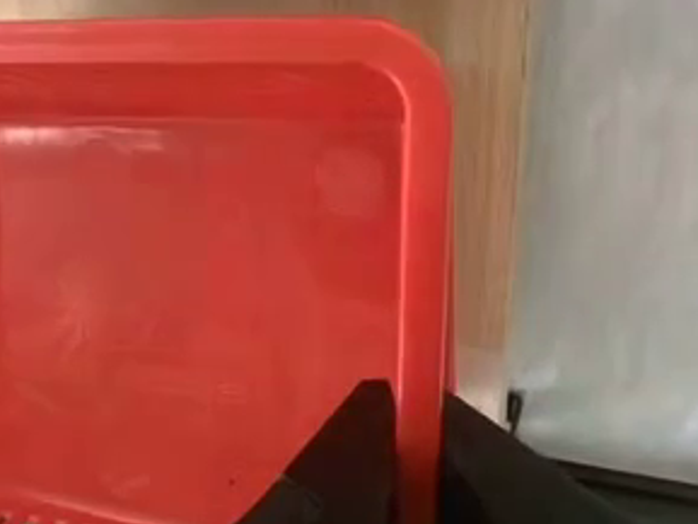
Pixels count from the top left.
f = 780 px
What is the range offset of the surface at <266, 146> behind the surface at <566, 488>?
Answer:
89 millimeters
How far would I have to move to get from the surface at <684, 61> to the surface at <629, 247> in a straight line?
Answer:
53 millimeters
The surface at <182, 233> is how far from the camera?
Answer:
173 millimeters
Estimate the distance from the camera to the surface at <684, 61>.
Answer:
204 millimeters
